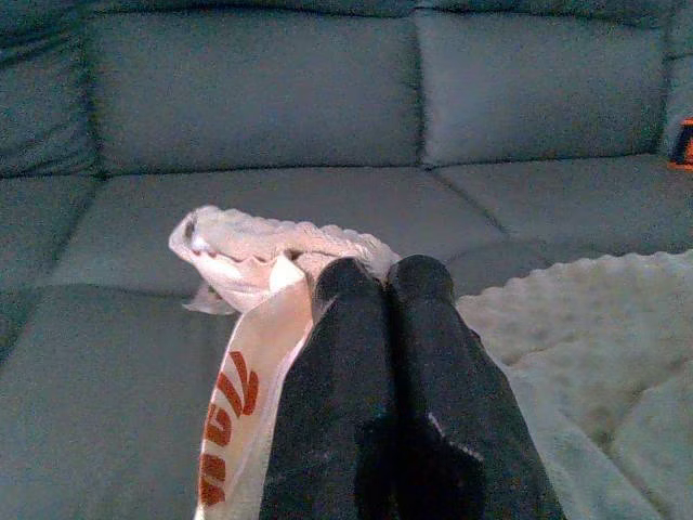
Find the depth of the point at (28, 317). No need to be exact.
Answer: Its depth is about 0.40 metres.
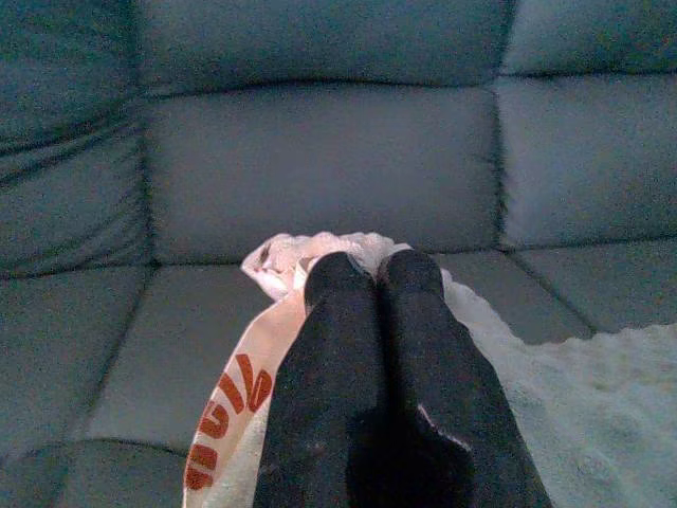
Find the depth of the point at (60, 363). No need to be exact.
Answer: Its depth is about 0.45 metres.
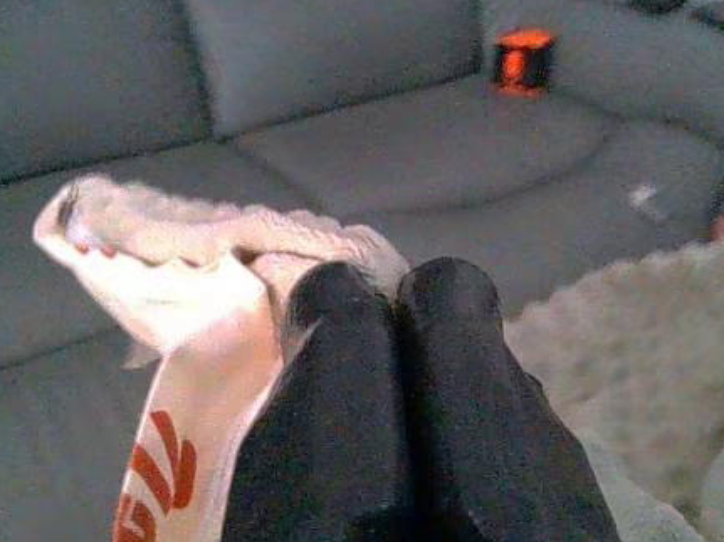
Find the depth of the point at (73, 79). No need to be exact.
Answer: Its depth is about 0.85 metres.
